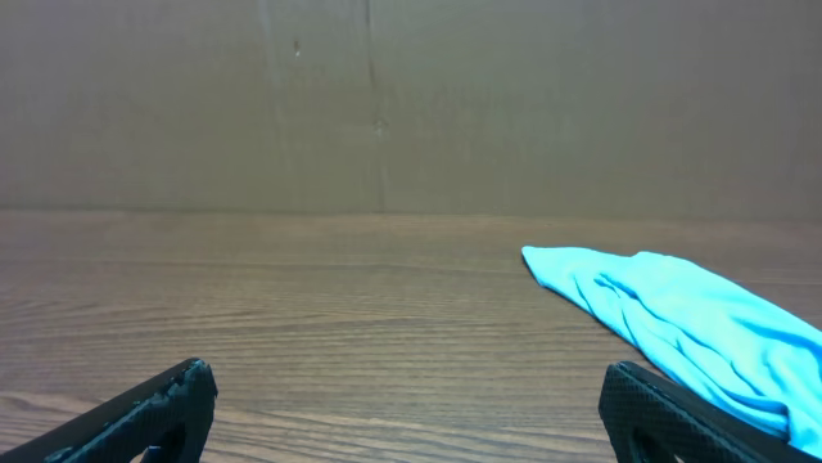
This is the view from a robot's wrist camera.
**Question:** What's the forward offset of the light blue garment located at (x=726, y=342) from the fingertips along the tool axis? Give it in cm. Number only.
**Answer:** 19.8

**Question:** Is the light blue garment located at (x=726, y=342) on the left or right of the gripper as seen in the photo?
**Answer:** right

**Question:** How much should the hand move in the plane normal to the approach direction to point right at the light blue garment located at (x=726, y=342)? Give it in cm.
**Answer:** right: 25.8, down: 15.2

